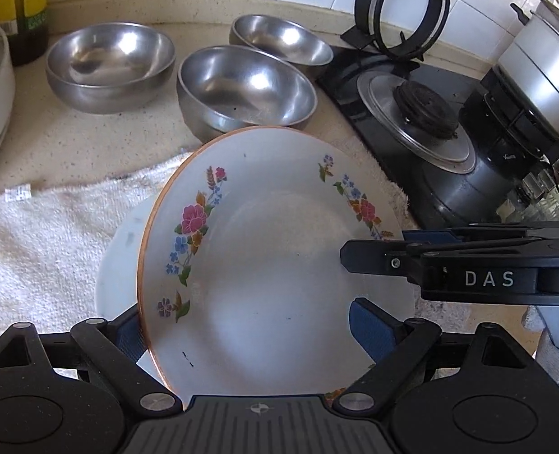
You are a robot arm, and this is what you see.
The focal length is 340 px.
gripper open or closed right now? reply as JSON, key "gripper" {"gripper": "open"}
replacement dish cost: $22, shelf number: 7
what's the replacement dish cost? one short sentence The replacement dish costs $22.
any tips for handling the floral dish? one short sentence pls Grip it gently by the rim and set it down softly, since it looks breakable.
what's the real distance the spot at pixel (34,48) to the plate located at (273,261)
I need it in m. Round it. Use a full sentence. A straight line from the spot at pixel (34,48) to the plate located at (273,261) would be 0.35 metres long.
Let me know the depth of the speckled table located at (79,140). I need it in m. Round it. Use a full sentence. The image puts the speckled table located at (79,140) at a depth of 0.23 metres.
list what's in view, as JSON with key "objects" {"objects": ["white dish with floral pattern", "white dish underneath", "metal bowls", "white towel", "black appliance with round metal plate", "countertop", "black gripper"]}
